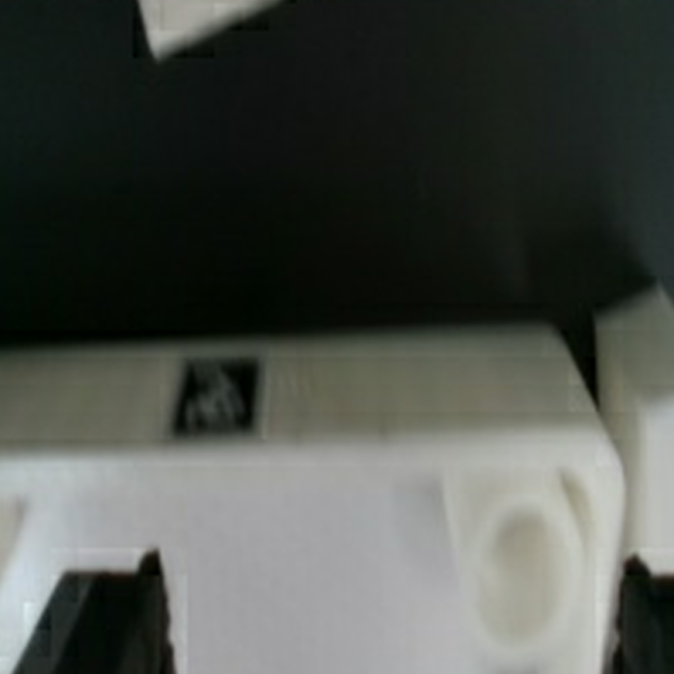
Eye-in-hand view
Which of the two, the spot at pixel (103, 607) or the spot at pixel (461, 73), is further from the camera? The spot at pixel (461, 73).
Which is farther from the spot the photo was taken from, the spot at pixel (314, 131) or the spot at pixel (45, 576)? The spot at pixel (45, 576).
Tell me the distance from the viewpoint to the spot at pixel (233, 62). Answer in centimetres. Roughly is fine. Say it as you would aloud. Fourteen centimetres.
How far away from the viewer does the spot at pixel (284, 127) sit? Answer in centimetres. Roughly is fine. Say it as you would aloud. Fourteen centimetres.
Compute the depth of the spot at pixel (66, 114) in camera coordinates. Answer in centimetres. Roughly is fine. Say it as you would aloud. Fourteen centimetres.
